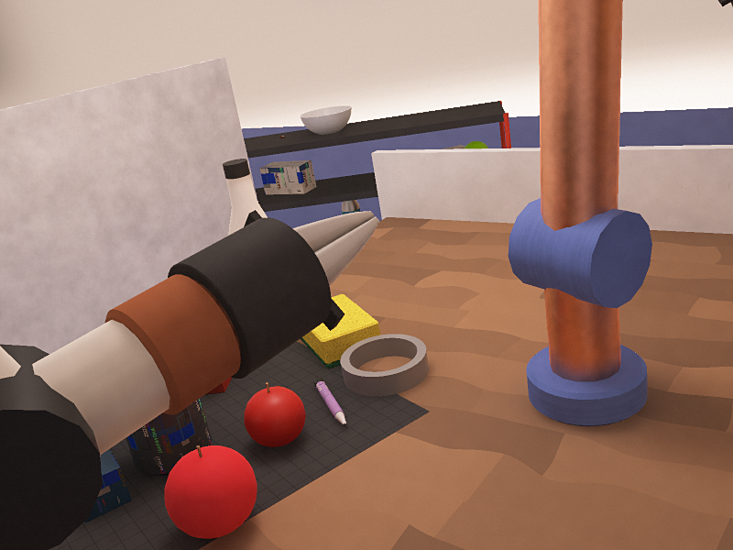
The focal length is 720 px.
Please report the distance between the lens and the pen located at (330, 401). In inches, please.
29.3 inches.
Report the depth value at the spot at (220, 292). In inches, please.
14.7 inches.
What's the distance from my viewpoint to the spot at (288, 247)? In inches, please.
15.9 inches.
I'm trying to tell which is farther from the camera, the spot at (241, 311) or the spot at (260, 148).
The spot at (260, 148).
